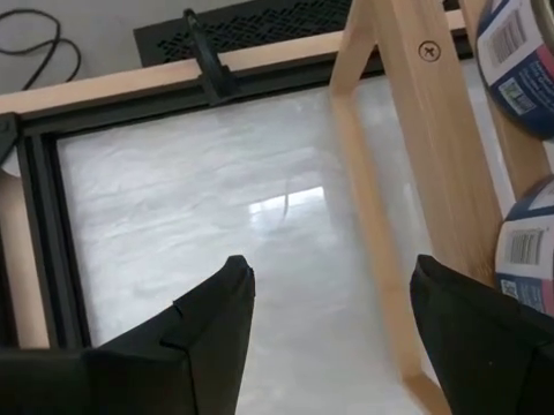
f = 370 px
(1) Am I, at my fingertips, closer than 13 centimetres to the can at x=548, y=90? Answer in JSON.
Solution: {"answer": true}
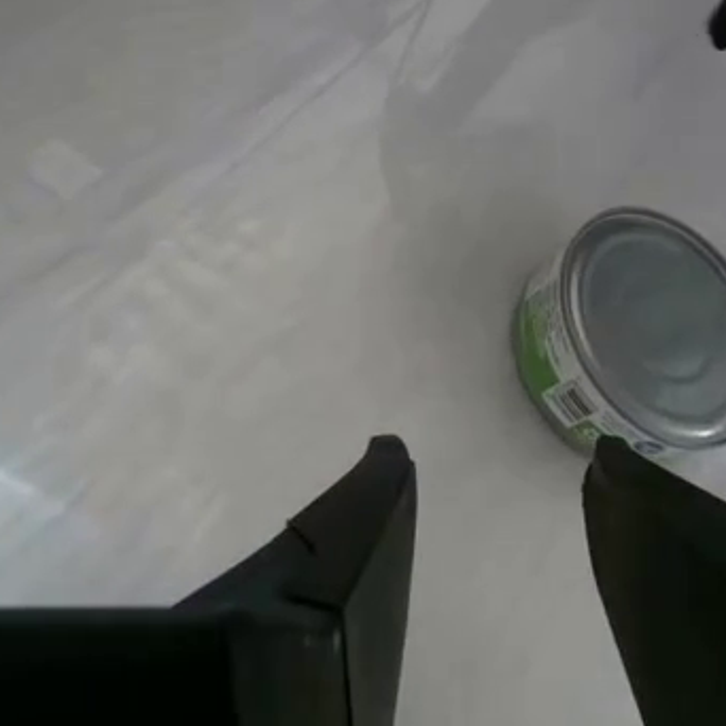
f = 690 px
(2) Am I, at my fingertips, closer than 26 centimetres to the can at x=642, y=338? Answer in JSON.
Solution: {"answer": true}
